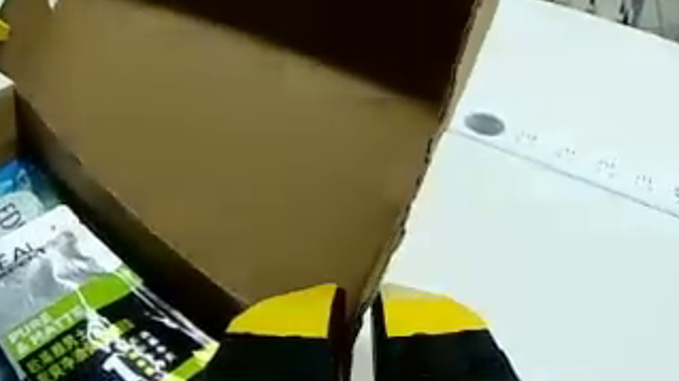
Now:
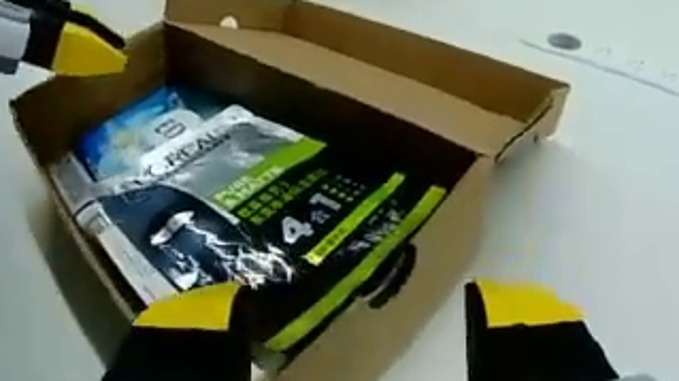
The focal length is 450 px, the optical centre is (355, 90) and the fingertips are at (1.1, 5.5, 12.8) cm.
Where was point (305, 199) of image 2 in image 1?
[99, 361]
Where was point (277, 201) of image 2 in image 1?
[68, 359]
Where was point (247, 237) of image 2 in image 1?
out of view
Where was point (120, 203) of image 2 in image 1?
out of view
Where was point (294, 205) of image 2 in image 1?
[86, 368]
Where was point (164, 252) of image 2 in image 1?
out of view
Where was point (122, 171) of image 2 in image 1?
out of view
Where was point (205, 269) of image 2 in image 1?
out of view
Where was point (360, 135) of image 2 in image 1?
[169, 284]
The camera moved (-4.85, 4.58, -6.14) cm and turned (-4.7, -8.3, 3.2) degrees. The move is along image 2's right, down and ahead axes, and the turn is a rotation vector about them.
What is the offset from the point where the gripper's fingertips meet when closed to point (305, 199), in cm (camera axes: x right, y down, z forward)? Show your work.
In image 1: (99, 361)
Lens distortion: too large to triangulate
Depth by eye ≈ 21.1 cm
Right of the camera = (x - centre x) * depth / focal length = (305 - 355) * 21.1 / 450 = -2.3 cm
Down from the camera = (y - centre y) * depth / focal length = (199 - 90) * 21.1 / 450 = 5.1 cm
From the fingertips = (right, down, depth) - fingertips = (-2.3, 5.1, 21.1) - (1.1, 5.5, 12.8) = (-3.4, -0.4, 8.3) cm
Between the fingers? no
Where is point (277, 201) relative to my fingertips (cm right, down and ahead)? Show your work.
In image 1: (68, 359)
Lens distortion: too large to triangulate
Depth by eye ≈ 20.9 cm
Right of the camera ≈ -3.8 cm
Down from the camera ≈ 5.4 cm
From the fingertips = (right, down, depth) - fingertips = (-3.8, 5.4, 20.9) - (1.1, 5.5, 12.8) = (-4.9, -0.1, 8.1) cm
Between the fingers? no
